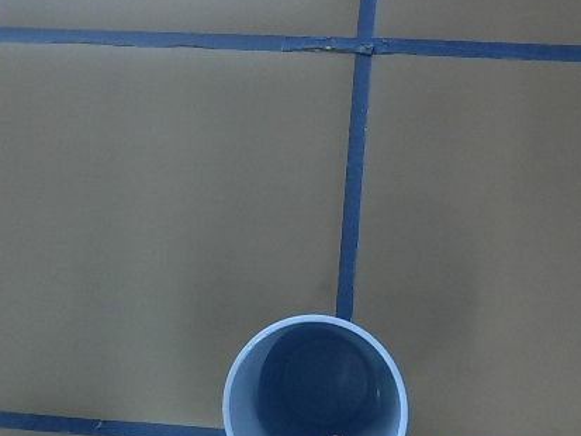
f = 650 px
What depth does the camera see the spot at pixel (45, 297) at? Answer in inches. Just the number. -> 15.8
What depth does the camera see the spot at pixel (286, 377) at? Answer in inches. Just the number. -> 14.9
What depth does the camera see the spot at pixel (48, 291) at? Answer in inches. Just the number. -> 15.8
